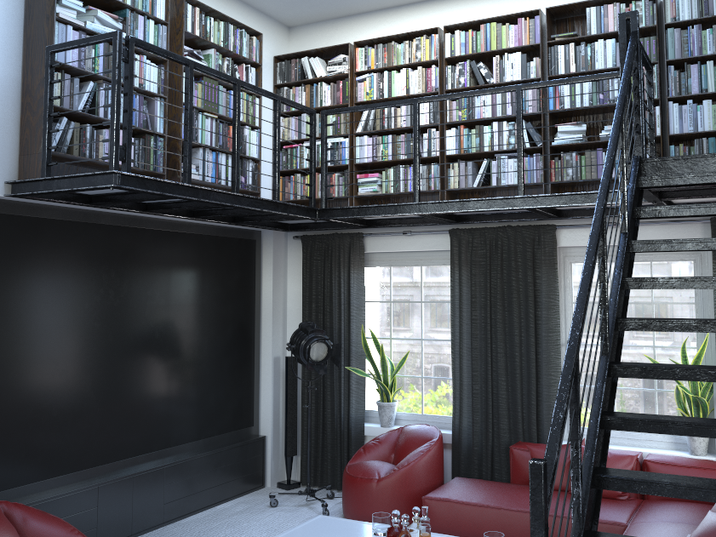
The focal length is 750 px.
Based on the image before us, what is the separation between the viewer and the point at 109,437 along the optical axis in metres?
5.67

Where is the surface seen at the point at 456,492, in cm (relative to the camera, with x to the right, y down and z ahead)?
(73, 164, 564)

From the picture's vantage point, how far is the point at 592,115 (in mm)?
6118

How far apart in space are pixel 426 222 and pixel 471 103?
113 centimetres

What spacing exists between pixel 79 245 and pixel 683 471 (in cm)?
458

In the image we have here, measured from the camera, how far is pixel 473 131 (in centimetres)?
634

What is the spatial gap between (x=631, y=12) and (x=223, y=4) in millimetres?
3912

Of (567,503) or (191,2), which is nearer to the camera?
(567,503)

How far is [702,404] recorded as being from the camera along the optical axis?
18.4 feet

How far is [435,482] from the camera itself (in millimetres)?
6019

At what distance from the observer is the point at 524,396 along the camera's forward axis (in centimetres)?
625

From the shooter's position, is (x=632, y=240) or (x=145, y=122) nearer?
(x=632, y=240)

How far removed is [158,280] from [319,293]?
1682mm

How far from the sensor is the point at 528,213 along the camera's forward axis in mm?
6318

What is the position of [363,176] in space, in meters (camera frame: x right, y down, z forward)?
(0.05, -0.84, 6.83)

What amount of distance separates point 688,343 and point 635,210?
2.67 m

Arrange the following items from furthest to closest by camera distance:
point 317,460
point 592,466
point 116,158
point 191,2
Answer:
1. point 317,460
2. point 191,2
3. point 116,158
4. point 592,466

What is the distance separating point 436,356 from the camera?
6.90 m

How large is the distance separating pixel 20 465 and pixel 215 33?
11.7 ft

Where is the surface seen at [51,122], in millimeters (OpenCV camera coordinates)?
(-1894, -901, 4647)

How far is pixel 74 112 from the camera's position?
4904 millimetres

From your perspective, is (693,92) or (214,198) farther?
(693,92)

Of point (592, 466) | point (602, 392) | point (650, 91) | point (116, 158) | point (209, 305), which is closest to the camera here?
point (592, 466)
